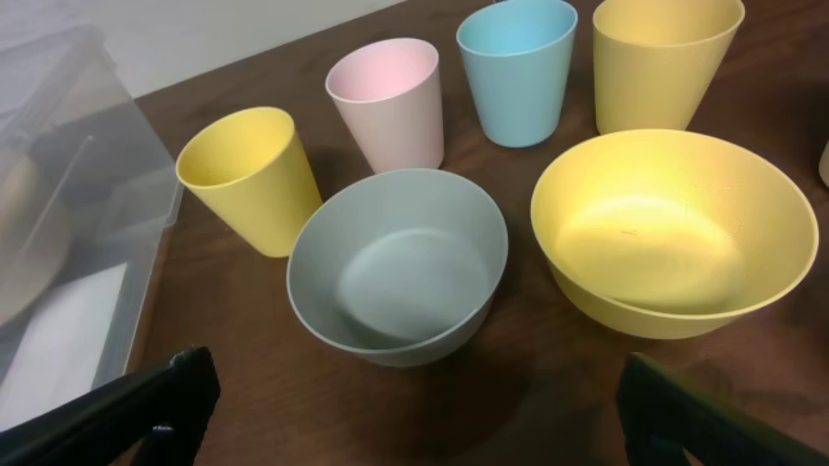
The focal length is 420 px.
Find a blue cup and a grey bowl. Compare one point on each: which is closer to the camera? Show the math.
Blue cup: at (516, 33), depth ≈ 30.0 cm
Grey bowl: at (398, 260), depth ≈ 27.3 cm
Compare the depths: 27.3 < 30.0
Closer: grey bowl
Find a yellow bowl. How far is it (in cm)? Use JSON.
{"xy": [675, 224], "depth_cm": 24.3}
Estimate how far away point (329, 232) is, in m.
0.26
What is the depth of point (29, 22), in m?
0.47
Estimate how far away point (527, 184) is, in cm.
29.2
